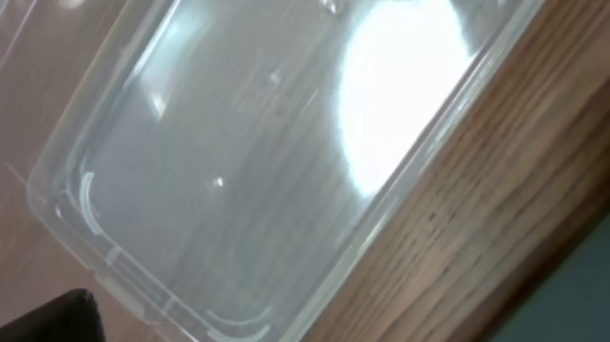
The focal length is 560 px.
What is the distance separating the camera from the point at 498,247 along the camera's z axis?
0.290 m

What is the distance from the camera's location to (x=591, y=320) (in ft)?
0.909

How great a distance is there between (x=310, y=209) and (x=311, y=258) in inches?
1.08

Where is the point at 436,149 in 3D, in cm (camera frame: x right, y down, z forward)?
(7.0, -1.1, 29.0)

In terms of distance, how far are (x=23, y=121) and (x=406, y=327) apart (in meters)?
0.271

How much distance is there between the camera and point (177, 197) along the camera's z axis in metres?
0.345

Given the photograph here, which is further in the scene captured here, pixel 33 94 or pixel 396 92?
pixel 33 94

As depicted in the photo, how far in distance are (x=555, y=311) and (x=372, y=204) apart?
10.9cm

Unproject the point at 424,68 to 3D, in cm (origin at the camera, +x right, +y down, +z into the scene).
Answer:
(6.2, -5.3, 28.4)

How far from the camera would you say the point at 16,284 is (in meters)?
0.399

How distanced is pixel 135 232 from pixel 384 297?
15.6 centimetres

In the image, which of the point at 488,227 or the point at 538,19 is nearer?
the point at 538,19

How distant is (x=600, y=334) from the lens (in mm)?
277

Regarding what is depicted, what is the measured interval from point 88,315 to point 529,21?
0.242 metres

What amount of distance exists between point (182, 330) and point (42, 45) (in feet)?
0.645

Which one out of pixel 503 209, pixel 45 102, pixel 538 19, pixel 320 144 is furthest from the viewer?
pixel 45 102

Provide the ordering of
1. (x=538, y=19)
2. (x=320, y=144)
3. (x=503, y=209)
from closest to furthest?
(x=538, y=19)
(x=503, y=209)
(x=320, y=144)

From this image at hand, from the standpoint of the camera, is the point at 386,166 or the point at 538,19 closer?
the point at 538,19

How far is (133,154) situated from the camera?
35.1 centimetres

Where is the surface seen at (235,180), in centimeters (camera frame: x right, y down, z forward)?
(-3.8, 0.5, 33.0)

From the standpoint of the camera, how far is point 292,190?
0.319 meters

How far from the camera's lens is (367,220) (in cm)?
30.8

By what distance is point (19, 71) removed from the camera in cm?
37.2
